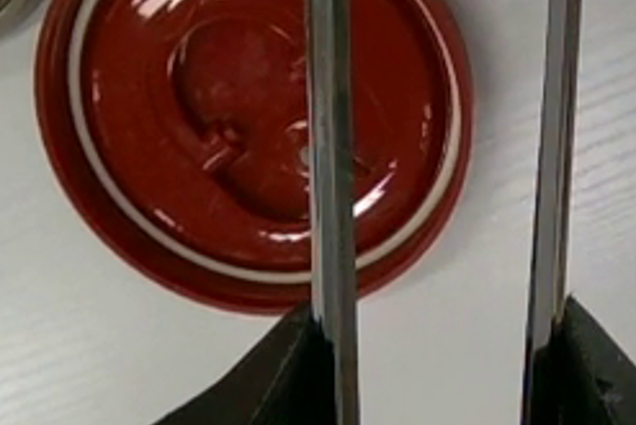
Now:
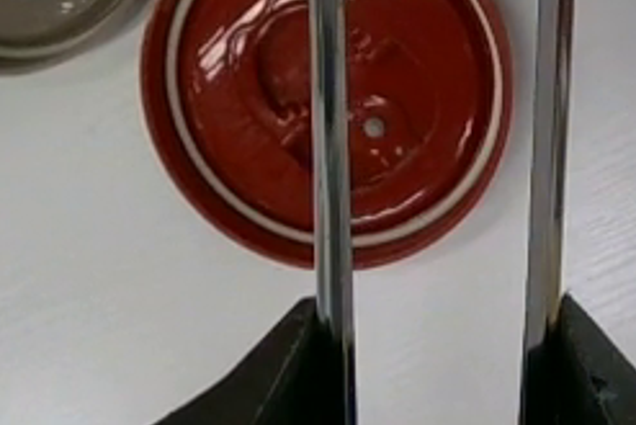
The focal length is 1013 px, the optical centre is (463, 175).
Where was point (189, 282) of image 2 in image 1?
[100, 309]
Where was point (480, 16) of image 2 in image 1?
[436, 36]
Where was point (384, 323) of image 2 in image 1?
hidden
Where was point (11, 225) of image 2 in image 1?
out of view
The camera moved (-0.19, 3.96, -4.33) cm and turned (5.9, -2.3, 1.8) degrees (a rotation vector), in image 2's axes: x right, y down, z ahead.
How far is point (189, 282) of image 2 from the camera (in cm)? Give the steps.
Same point in image 1: (100, 309)
Lens distortion: small
Without the rotation = (100, 309) rotated by (-5.9, 2.3, -1.8) degrees = (145, 425)
Parallax in y = 425 - 282 = 143 px
Pixels from centre = 425 - 175 = 250 px
Depth = (focal length · move down - pixels from centre · move ahead) / parallax = (1013 · 3.96 - 250 · (-4.33)) / 143 = (4011.48 - (-1082.5)) / 143 = 5093.98 / 143 = 35.6 cm
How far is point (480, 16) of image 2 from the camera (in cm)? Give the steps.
Same point in image 1: (436, 36)
Lens distortion: small
Without the rotation = (436, 36) rotated by (-5.9, 2.3, -1.8) degrees = (474, 141)
Parallax in y = 141 - 16 = 125 px
Pixels from centre = 141 - 175 = -34 px
Depth = (focal length · move down - pixels from centre · move ahead) / parallax = (1013 · 3.96 - (-34) · (-4.33)) / 125 = (4011.48 - 147.22) / 125 = 3864.26 / 125 = 30.9 cm
